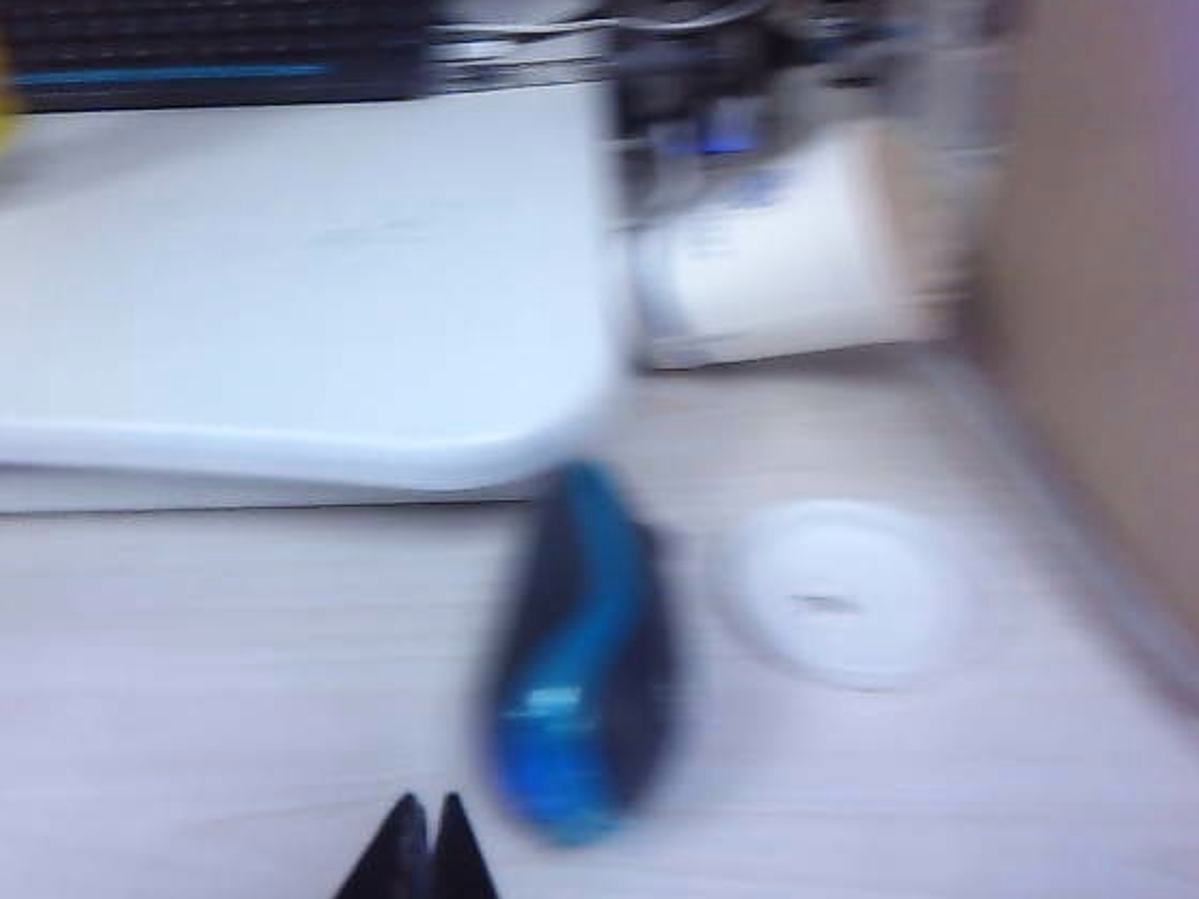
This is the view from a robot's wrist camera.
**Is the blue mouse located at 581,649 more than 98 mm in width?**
No

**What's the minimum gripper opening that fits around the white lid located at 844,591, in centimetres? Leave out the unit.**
6.7

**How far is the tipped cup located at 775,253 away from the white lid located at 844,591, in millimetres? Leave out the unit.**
107

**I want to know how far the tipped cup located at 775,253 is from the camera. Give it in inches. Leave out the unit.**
12.3

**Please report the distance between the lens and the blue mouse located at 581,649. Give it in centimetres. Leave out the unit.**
21.0

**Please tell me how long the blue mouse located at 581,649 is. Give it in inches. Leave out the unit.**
3.1

